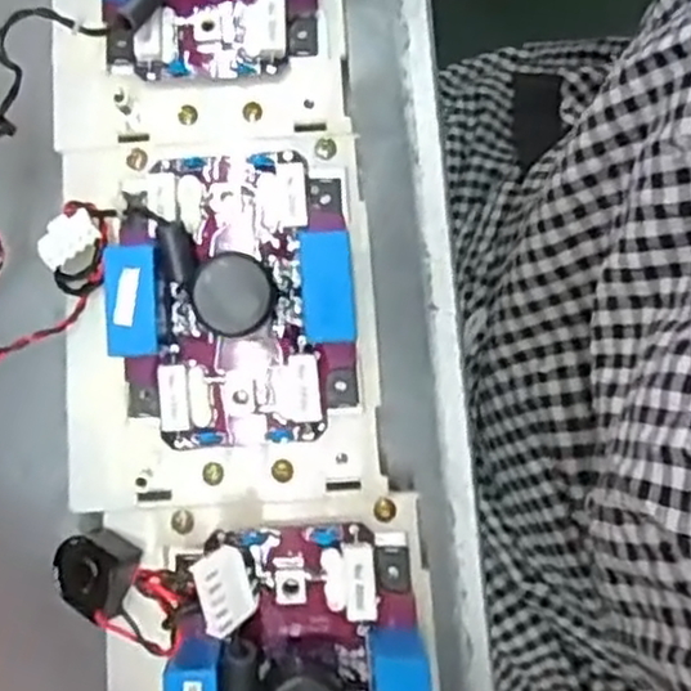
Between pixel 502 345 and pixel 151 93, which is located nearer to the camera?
pixel 151 93

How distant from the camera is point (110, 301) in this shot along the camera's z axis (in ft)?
0.932

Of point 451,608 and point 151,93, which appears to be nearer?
point 151,93

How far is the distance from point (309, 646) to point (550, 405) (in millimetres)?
124

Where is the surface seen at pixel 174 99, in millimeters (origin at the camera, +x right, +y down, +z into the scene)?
(-64, -92, 316)

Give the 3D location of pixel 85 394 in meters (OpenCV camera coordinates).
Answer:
(-0.093, 0.016, 0.315)

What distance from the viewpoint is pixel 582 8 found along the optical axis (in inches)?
48.43

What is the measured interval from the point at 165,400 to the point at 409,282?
10.9 centimetres

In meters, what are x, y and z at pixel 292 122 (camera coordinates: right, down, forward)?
(-0.019, -0.083, 0.319)

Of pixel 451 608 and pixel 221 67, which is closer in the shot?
pixel 221 67

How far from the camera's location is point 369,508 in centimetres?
32.4

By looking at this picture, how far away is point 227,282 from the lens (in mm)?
286

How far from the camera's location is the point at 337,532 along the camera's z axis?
0.316m

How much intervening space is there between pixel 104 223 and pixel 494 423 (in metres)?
0.189

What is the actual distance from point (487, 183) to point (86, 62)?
0.258 m

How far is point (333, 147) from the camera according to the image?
319 mm

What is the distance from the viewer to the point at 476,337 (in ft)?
1.523

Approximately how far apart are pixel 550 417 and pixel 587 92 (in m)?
0.214

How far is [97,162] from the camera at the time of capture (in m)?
0.314

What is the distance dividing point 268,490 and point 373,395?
0.050 m

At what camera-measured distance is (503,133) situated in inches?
20.06
